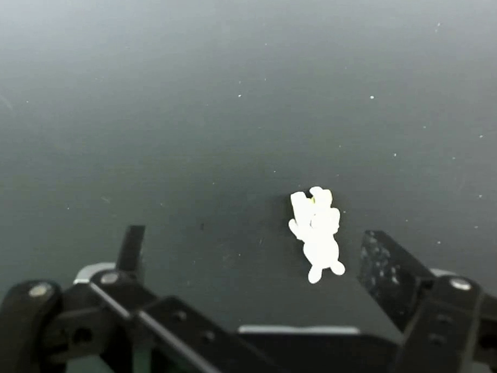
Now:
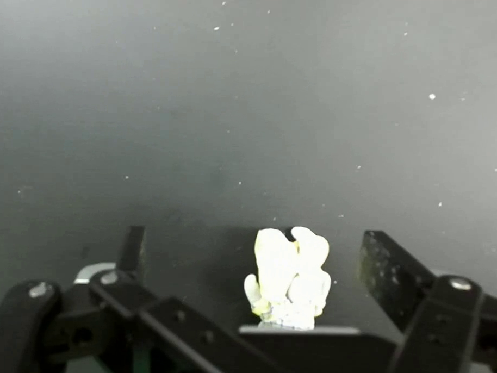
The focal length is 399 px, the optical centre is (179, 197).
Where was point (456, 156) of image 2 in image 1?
[397, 125]
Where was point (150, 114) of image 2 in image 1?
[217, 148]
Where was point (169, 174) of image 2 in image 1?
[235, 176]
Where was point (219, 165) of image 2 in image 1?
[260, 164]
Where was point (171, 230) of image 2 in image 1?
[244, 205]
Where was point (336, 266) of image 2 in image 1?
[342, 202]
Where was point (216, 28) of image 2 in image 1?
[239, 94]
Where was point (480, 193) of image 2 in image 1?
[419, 142]
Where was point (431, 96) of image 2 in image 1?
[372, 96]
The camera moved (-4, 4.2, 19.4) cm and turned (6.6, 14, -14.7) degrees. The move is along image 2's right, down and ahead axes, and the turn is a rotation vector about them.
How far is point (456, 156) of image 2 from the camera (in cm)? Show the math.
Match in image 1: (397, 125)
Lens distortion: small
Without the rotation = (397, 125) rotated by (-6.6, -14, 14.7) degrees = (287, 216)
Parallax in x = 287 - 456 = -169 px
Pixels from centre = 287 - 179 = 108 px
Depth = (focal length · move right - pixels from centre · move ahead) / parallax = (399 · (-4) - 108 · 19.4) / (-169) = (-1596 - 2095.2) / (-169) = -3691.2 / (-169) = 21.8 cm
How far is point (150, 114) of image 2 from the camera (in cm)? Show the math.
Match in image 1: (217, 148)
Lens distortion: small
Without the rotation = (217, 148) rotated by (-6.6, -14, 14.7) degrees = (125, 193)
Parallax in y = 193 - 114 = 79 px
Pixels from centre = 193 - 197 = -4 px
Depth = (focal length · move down - pixels from centre · move ahead) / parallax = (399 · 4.2 - (-4) · 19.4) / 79 = (1675.8 - (-77.6)) / 79 = 1753.4 / 79 = 22.2 cm
